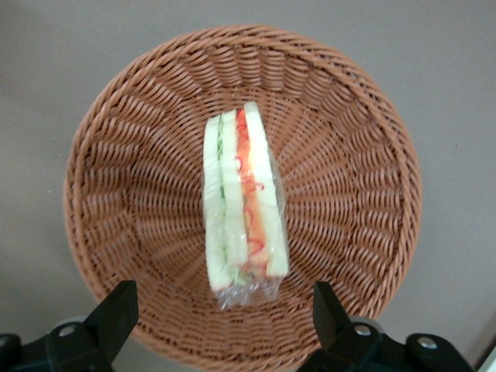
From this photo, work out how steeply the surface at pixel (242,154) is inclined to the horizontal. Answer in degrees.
40
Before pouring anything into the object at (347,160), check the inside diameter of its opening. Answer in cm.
27.2
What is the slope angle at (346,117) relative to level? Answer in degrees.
66
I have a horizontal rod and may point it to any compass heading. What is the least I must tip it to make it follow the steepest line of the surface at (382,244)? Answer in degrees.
61
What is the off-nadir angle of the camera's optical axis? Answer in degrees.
8
